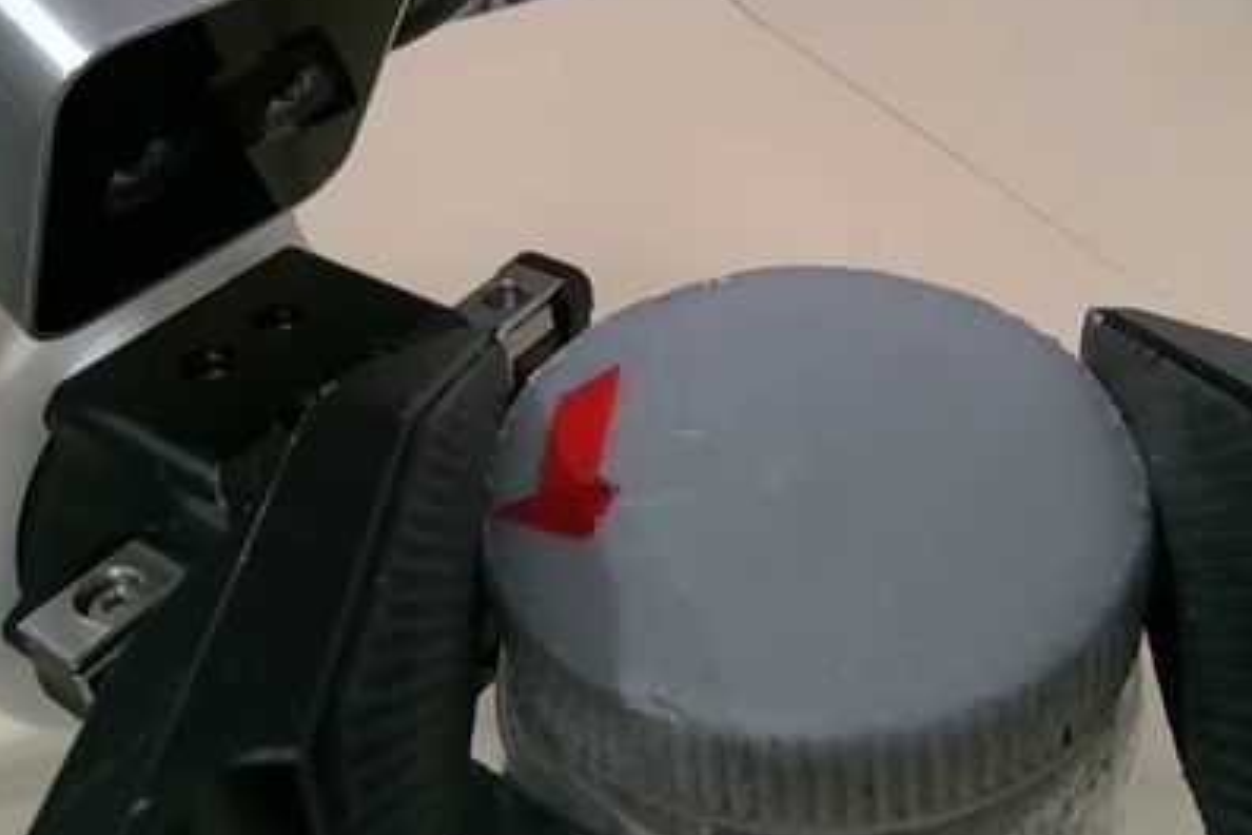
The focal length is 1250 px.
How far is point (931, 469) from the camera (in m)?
0.09
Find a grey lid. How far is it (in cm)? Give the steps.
Location: (814, 498)
Opposite edges: (488, 551), (1146, 551)
Apparent size = 1146 − 488 = 658 px
Real size ≈ 4.5 cm
Depth = focal length × real size ÷ apparent size = 1250 × 4.5 ÷ 658 = 8.5 cm
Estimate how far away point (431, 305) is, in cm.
14.6
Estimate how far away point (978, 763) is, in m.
0.08
